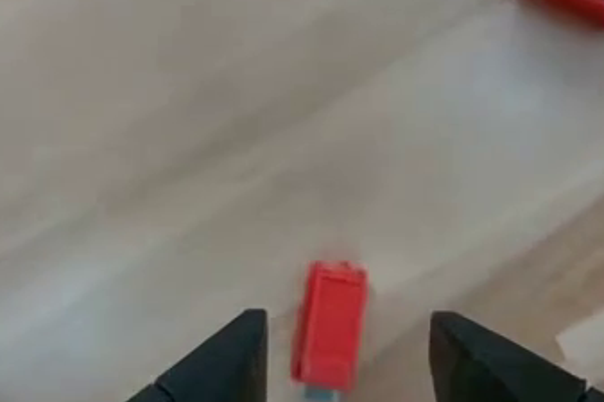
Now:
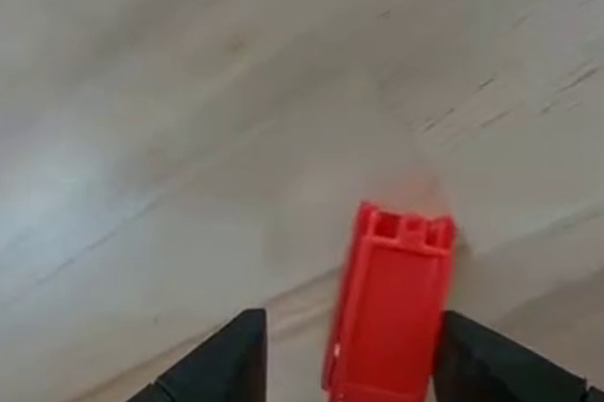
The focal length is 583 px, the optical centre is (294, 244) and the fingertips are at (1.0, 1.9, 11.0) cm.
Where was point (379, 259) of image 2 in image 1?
[325, 285]
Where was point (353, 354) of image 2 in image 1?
[317, 341]
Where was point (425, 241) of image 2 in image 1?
[354, 276]
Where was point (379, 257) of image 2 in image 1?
[325, 284]
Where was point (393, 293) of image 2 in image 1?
[336, 303]
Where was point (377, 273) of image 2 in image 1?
[325, 294]
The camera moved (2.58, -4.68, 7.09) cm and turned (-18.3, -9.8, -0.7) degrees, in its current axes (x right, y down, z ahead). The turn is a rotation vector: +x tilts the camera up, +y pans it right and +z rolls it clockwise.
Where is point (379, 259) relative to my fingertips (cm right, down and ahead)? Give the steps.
Same point in image 1: (325, 285)
Lens distortion: small
Without the rotation = (325, 285) rotated by (18.3, 9.8, 0.7) degrees = (431, 95)
Parallax in y = 95 - 259 = -164 px
Pixels from centre = 95 - 244 = -149 px
Depth = (focal length * move down - pixels from centre * move ahead) / parallax = (583 * (-4.68) - (-149) * 7.09) / (-164) = (-2728.44 - (-1056.41)) / (-164) = -1672.03 / (-164) = 10.2 cm
Right of the camera = (x - centre x) * depth / focal length = (379 - 294) * 10.2 / 583 = 1.5 cm
Down from the camera = (y - centre y) * depth / focal length = (259 - 244) * 10.2 / 583 = 0.3 cm
From the fingertips = (right, down, depth) - fingertips = (1.5, 0.3, 10.2) - (1.0, 1.9, 11.0) = (0.5, -1.6, -0.8) cm
Between the fingers? maybe
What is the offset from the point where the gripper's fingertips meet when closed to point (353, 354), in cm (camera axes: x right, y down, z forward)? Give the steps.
Same point in image 1: (317, 341)
Lens distortion: small
Without the rotation = (317, 341) rotated by (18.3, 9.8, 0.7) degrees = (419, 154)
Parallax in y = 154 - 354 = -200 px
Pixels from centre = 154 - 244 = -90 px
Depth = (focal length * move down - pixels from centre * move ahead) / parallax = (583 * (-4.68) - (-90) * 7.09) / (-200) = (-2728.44 - (-638.1)) / (-200) = -2090.34 / (-200) = 10.5 cm
Right of the camera = (x - centre x) * depth / focal length = (353 - 294) * 10.5 / 583 = 1.1 cm
Down from the camera = (y - centre y) * depth / focal length = (354 - 244) * 10.5 / 583 = 2.0 cm
From the fingertips = (right, down, depth) - fingertips = (1.1, 2.0, 10.5) - (1.0, 1.9, 11.0) = (0.1, 0.1, -0.5) cm
Between the fingers? yes
